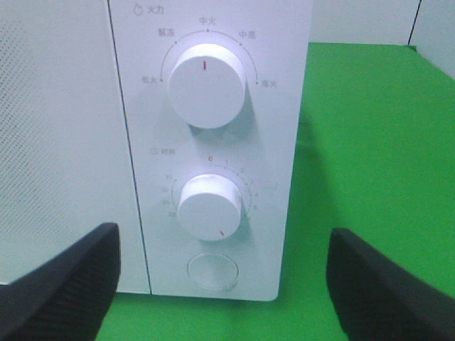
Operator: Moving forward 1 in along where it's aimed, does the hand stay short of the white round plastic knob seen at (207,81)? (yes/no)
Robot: Yes
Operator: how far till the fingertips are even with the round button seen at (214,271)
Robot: About 3.9 in
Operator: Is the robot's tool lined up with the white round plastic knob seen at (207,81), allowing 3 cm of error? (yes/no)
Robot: No
